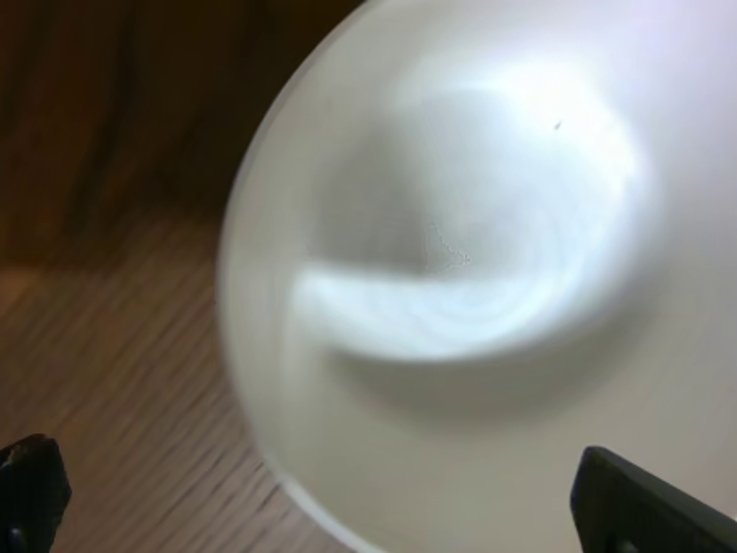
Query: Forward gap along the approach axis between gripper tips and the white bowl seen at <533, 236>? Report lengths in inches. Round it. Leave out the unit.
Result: 2
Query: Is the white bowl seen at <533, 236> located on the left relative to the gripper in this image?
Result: No.
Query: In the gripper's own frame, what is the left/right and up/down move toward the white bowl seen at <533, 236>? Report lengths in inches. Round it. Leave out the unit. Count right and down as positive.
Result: [2, -1]
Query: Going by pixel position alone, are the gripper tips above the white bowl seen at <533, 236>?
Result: No.
